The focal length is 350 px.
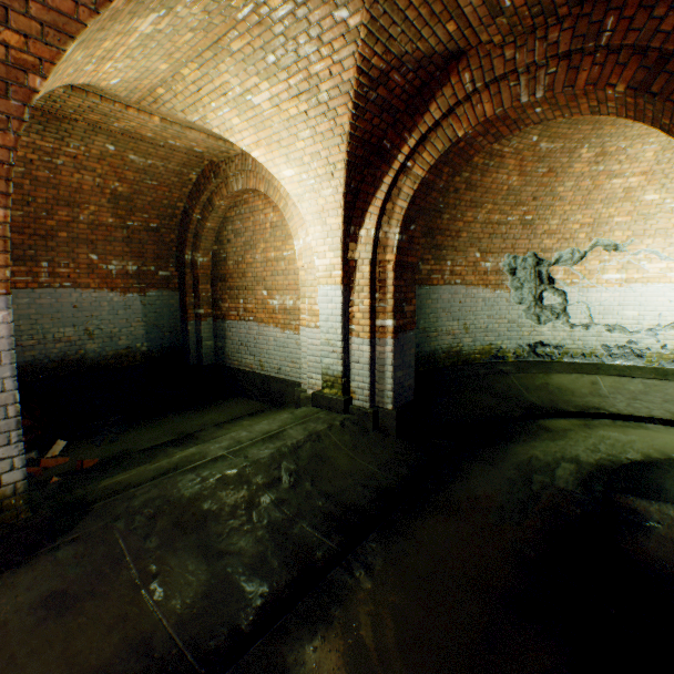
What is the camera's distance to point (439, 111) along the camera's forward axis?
4037mm

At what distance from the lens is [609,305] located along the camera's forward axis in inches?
286

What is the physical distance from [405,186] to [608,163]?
14.3 feet

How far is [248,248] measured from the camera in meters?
7.19

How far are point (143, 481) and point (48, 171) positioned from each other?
5.52 meters

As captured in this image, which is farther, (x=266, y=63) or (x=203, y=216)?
(x=203, y=216)

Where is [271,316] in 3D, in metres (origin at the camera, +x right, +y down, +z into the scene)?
(-1.30, -0.41, 6.97)

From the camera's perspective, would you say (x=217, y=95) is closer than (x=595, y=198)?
Yes

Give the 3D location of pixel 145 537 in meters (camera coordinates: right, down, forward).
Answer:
(-1.51, 1.58, 2.81)

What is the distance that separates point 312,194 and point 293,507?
3907 millimetres

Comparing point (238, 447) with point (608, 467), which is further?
point (608, 467)

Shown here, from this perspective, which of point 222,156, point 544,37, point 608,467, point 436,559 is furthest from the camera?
point 222,156

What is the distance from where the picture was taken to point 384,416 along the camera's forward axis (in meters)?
5.09

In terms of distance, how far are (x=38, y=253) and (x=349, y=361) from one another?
5.85m

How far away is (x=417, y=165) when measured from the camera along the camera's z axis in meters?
4.42

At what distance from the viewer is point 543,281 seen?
24.6 ft

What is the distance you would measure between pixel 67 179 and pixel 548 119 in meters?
7.28

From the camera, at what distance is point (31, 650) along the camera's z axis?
6.80ft

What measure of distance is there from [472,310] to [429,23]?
5.15 meters

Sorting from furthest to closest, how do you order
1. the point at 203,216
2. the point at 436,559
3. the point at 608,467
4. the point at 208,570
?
the point at 203,216
the point at 608,467
the point at 436,559
the point at 208,570

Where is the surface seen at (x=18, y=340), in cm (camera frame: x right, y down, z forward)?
(-558, 6, 618)

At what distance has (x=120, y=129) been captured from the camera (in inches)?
209

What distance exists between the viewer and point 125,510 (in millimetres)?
2975
